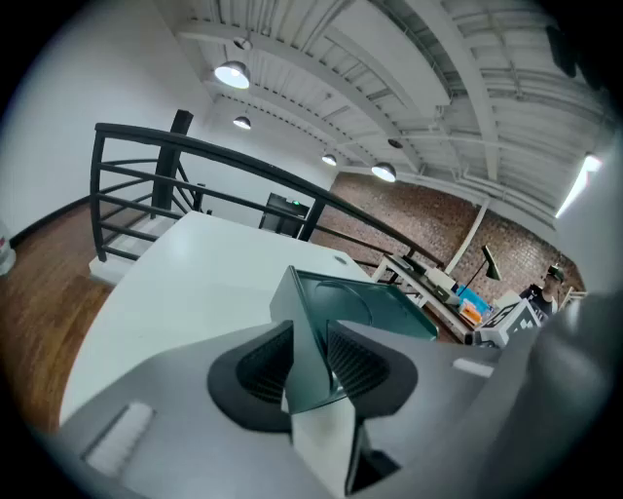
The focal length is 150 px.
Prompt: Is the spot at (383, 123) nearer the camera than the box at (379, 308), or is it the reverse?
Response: the box at (379, 308)

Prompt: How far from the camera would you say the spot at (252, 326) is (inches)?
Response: around 6.7 inches

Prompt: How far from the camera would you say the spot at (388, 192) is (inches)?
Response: around 140.4 inches

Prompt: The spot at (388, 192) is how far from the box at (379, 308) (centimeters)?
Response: around 421.4 centimeters

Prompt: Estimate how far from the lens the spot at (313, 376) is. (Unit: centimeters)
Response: around 8.7 centimeters

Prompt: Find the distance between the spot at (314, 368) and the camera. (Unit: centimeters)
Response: around 10.0 centimeters

